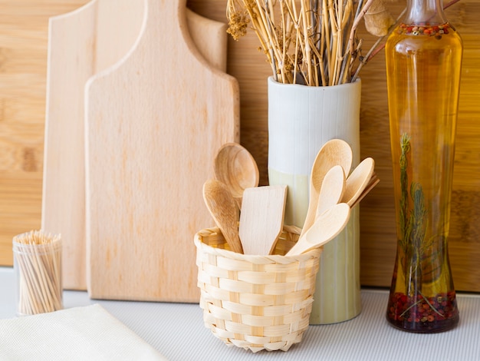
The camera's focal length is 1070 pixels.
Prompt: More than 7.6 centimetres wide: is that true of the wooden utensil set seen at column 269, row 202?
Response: yes

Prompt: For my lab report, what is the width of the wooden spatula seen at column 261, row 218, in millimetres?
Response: approximately 35 millimetres

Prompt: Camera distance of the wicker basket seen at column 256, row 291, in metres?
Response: approximately 0.827 metres

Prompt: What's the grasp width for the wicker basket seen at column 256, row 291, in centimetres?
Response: approximately 10.2 centimetres

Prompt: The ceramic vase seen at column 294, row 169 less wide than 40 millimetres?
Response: no

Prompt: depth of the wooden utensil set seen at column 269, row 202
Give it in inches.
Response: approximately 34.8 inches

